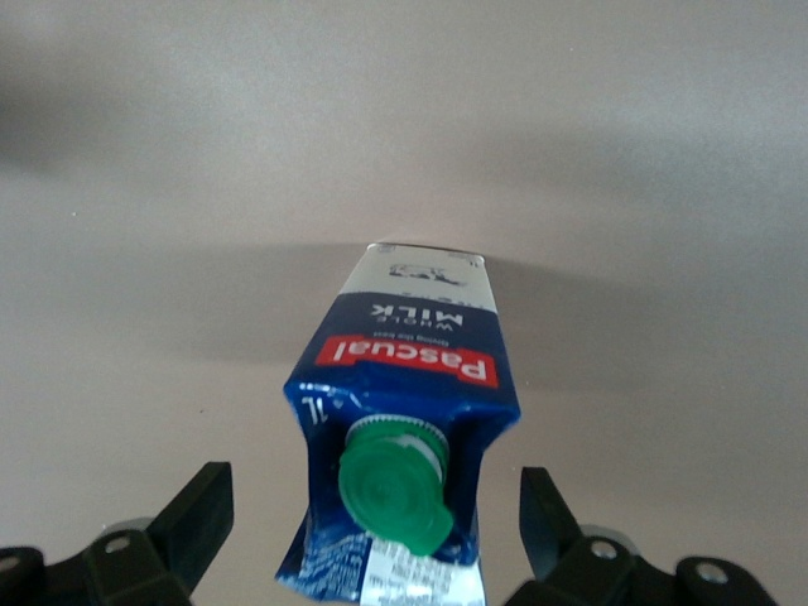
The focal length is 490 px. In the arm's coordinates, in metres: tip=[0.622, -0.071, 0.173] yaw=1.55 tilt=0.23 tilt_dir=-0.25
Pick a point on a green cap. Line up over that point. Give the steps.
Green cap: at (394, 461)
Where the gripper would land: (377, 493)
Error right in the picture ~ 0.009 m
Error up in the picture ~ 0.030 m
Picture right, in the arm's axes = (cos(yaw), sin(yaw)) = (cos(1.55), sin(1.55)) = (0.021, 1.000)
Picture up, in the arm's axes = (-sin(yaw), cos(yaw)) = (-1.000, 0.021)
Move = error right * picture right + error up * picture up = 0.009 * (0.021, 1.000) + 0.030 * (-1.000, 0.021) = (-0.030, 0.010) m
New position = tip + move = (0.622, -0.071) + (-0.030, 0.010) = (0.592, -0.061) m
Length of the move = sqrt((-0.030)**2 + 0.010**2) = 0.032 m
Lined up before moving (within 0.02 m)? 0.032 >= 0.02, so no
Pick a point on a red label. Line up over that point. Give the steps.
Red label: at (472, 366)
Where the gripper would land: (377, 493)
Error right in the picture ~ 0.032 m
Error up in the picture ~ 0.042 m
Picture right, in the arm's axes = (cos(yaw), sin(yaw)) = (cos(1.55), sin(1.55)) = (0.021, 1.000)
Picture up, in the arm's axes = (-sin(yaw), cos(yaw)) = (-1.000, 0.021)
Move = error right * picture right + error up * picture up = 0.032 * (0.021, 1.000) + 0.042 * (-1.000, 0.021) = (-0.041, 0.033) m
New position = tip + move = (0.622, -0.071) + (-0.041, 0.033) = (0.581, -0.038) m
Length of the move = sqrt((-0.041)**2 + 0.033**2) = 0.053 m
Lined up before moving (within 0.02 m)? 0.053 >= 0.02, so no
